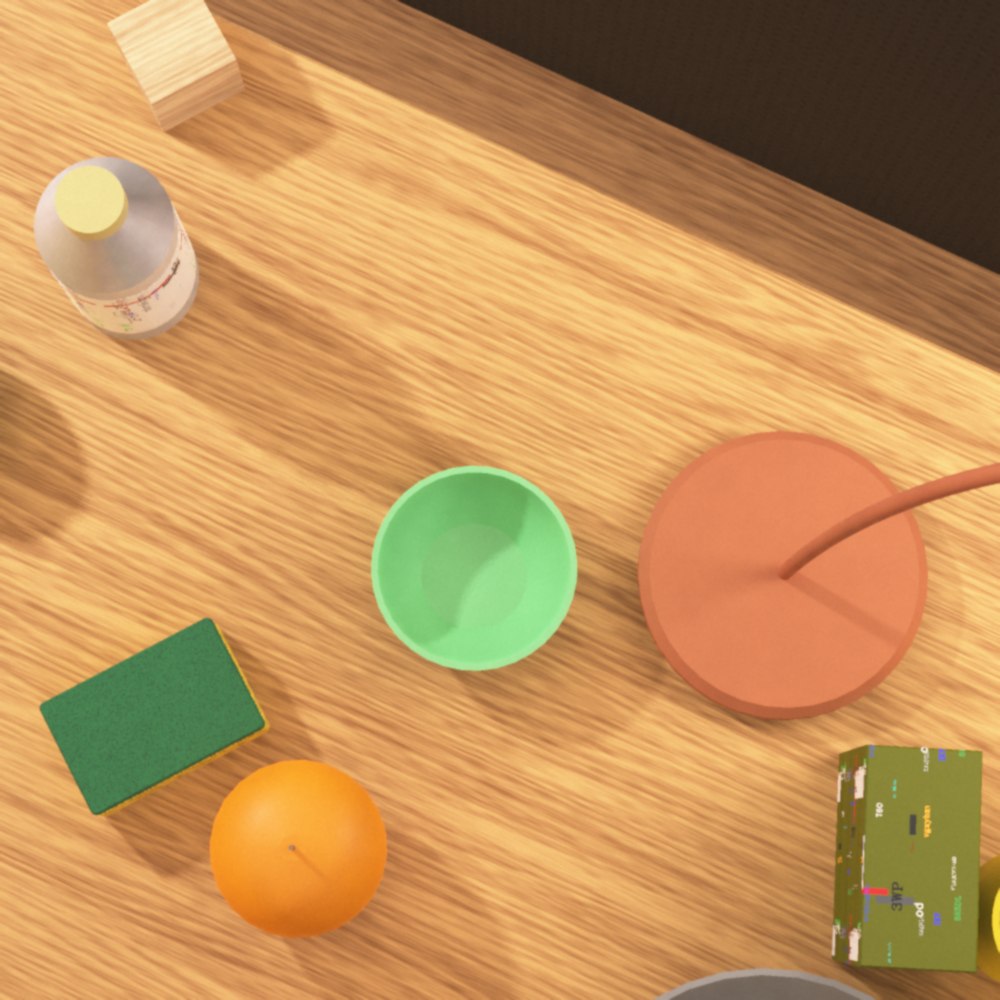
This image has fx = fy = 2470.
Taking 0.5 m as the threshold, is the box at (908, 858) beyond it from the camera?
yes
How far into the scene is the bottle at (117, 247), counting from the camera, in meters?
1.088
From the camera, how far is the bowl at (474, 568), in meters?
1.183
Can you see whether the surface at (428, 886) or the surface at (216, 0) is farther from the camera?
surface at (216, 0)
Camera distance of the block at (177, 58), in meters?
1.176
what depth is the surface at (315, 827) at
Give it in meters.
1.096
How far is the surface at (733, 484) from me, looking through this camera, in meters?
1.175
How much distance separates the camera from the surface at (249, 920), in meters?
1.112
